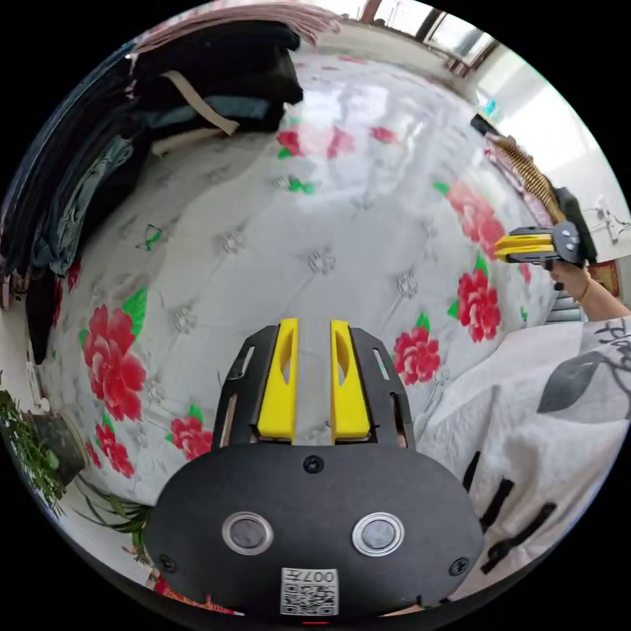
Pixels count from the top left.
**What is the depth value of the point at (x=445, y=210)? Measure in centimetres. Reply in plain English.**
27.4 cm.

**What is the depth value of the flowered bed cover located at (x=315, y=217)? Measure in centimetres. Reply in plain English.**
24.5 cm.

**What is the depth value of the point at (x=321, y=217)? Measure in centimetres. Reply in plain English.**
24.6 cm.

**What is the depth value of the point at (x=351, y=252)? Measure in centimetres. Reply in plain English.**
24.7 cm.

